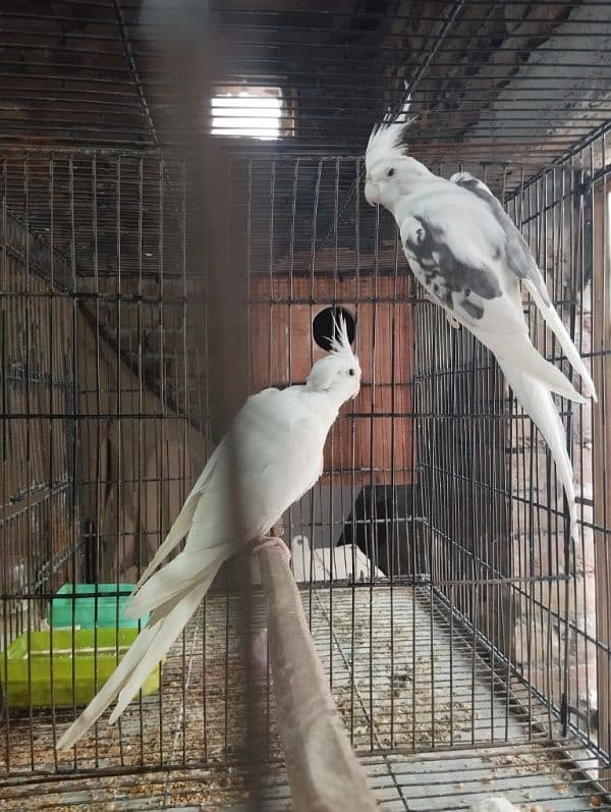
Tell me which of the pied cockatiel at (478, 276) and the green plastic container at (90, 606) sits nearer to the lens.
Looks like the pied cockatiel.

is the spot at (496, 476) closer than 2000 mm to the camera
yep

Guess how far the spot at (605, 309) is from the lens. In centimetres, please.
79.0 cm, roughly.

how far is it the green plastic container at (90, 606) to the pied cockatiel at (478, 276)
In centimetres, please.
My estimate is 55.7 cm.

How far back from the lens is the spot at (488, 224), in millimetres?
Maybe 713 mm.

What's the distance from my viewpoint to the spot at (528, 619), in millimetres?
873 mm, roughly.

